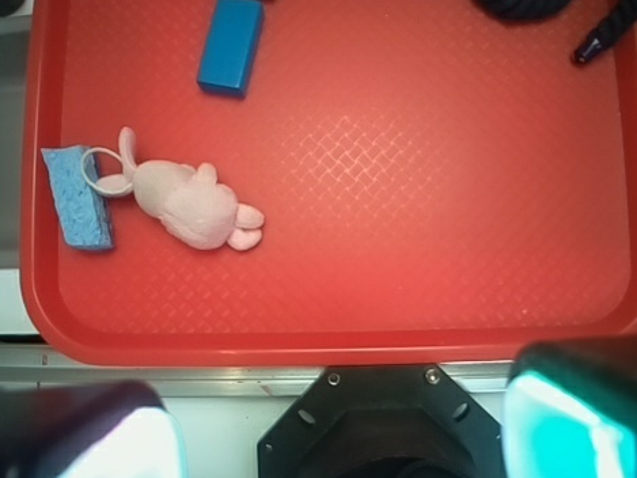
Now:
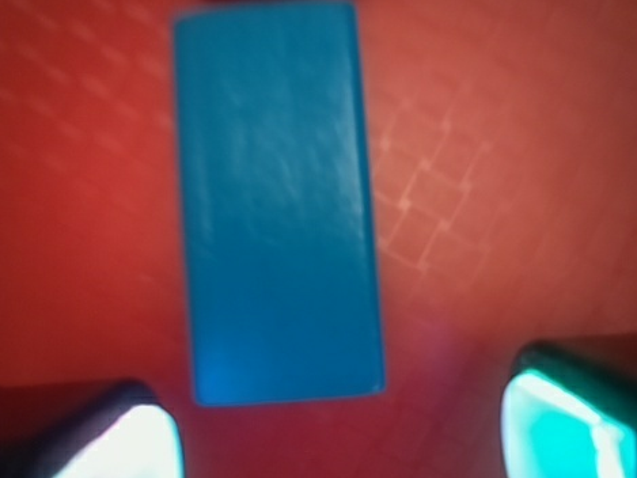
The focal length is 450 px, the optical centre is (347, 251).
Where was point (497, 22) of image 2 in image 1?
[306, 21]
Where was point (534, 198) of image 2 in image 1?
[301, 69]
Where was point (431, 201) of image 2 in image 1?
[272, 62]
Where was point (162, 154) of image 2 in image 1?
[205, 31]
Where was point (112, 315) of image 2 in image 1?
[176, 68]
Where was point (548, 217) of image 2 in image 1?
[303, 75]
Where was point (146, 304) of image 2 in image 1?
[187, 67]
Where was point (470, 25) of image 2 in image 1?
[298, 20]
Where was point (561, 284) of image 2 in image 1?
[301, 94]
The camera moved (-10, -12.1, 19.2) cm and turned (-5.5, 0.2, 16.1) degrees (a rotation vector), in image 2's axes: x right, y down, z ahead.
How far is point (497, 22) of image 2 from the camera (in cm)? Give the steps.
Match in image 1: (306, 21)
Lens distortion: too large to triangulate
Estimated depth ≈ 8.2 cm
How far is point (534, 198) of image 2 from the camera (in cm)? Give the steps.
Match in image 1: (301, 69)
Lens distortion: small
Without the rotation = (301, 69) rotated by (5.5, -0.2, -16.1) degrees = (240, 38)
Shift in x = 240 - 534 = -294 px
Pixels from centre = 240 - 347 = -107 px
Depth = (focal length × move right - pixels from centre × move ahead) / shift = (450 × (-10) - (-107) × 19.2) / (-294) = (-4500 - (-2054.4)) / (-294) = -2445.6 / (-294) = 8.3 cm
